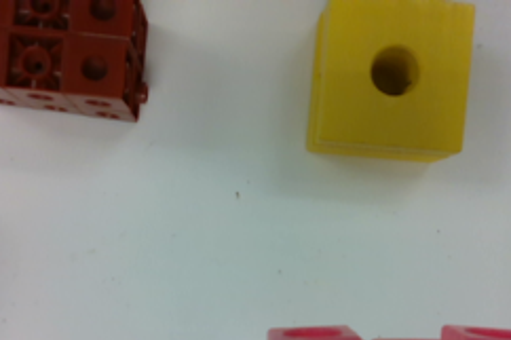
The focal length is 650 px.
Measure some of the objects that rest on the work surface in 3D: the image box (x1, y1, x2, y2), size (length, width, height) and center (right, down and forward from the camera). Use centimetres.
- dark red cube block: [6, 30, 78, 112], [2.1, 1.8, 3.7], [-7.1, -3.1, 23.1] cm
- dark red cube block: [61, 36, 144, 118], [2.2, 2.1, 3.8], [-5.1, -2.9, 23.2] cm

